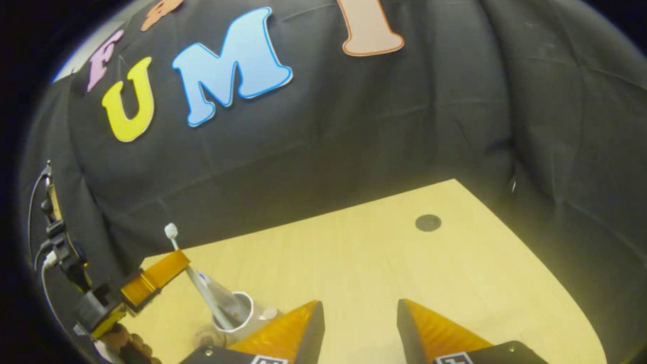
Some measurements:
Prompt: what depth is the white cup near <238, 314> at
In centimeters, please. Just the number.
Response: 25.2

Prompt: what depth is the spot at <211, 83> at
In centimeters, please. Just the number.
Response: 54.3

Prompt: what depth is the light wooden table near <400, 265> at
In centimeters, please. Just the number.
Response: 36.3

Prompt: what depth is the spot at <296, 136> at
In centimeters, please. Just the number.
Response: 58.2

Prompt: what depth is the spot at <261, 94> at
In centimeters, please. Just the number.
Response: 54.2

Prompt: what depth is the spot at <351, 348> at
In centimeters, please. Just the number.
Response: 23.8

